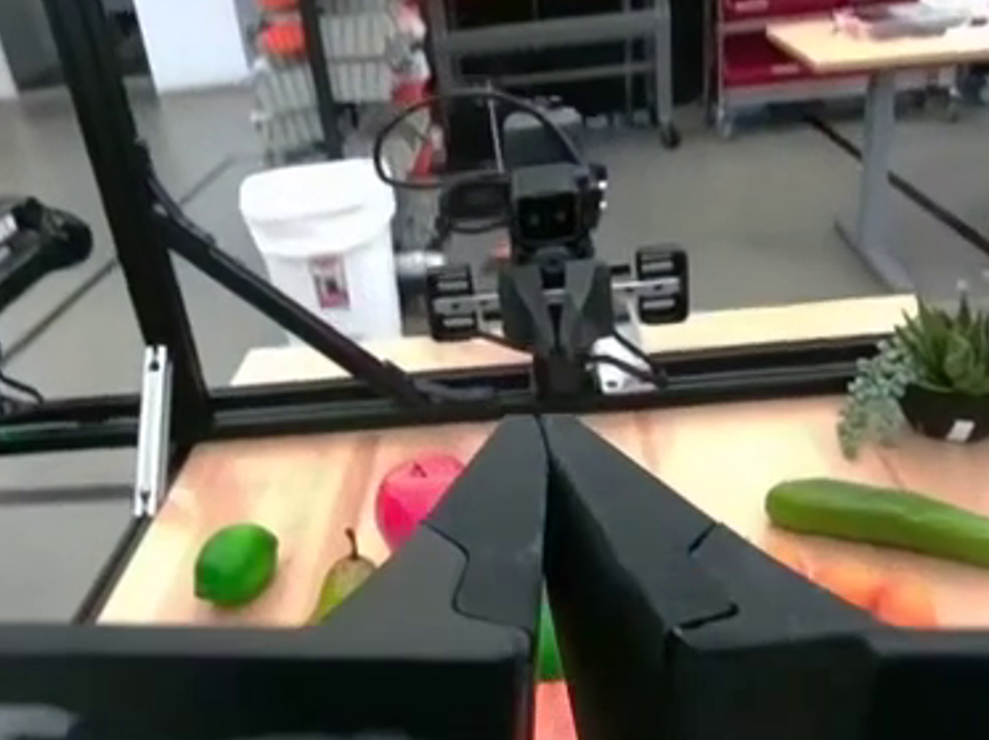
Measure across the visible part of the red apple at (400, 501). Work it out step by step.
Actual span ≈ 7.0 cm
Endpoints: (377, 527), (442, 454)
Apparent span = √((442 − 377)² + (527 − 454)²) = 98 px
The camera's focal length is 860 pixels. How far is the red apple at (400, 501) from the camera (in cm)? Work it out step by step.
Depth = focal length × actual span ÷ apparent span = 860 × 7.0 ÷ 98 = 61.4 cm
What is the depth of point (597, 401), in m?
0.779
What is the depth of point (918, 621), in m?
0.477
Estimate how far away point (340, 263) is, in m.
2.430
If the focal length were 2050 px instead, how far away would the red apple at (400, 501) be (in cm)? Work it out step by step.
Depth = focal length × actual span ÷ apparent span = 2050 × 7.0 ÷ 98 = 146.4 cm
